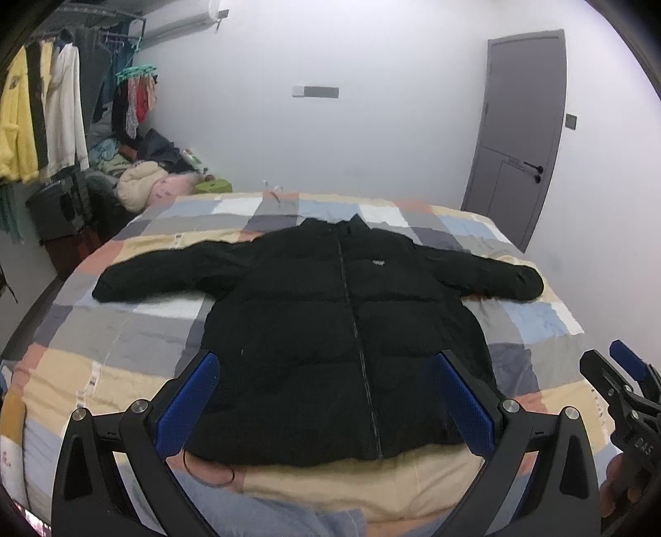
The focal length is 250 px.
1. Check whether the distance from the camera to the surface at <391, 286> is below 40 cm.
No
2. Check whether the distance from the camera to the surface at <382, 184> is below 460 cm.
Yes
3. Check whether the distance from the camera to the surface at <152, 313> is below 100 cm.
Yes
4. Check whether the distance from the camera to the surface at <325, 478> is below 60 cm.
Yes
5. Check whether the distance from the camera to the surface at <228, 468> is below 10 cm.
No
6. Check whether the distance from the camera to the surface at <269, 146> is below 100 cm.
No
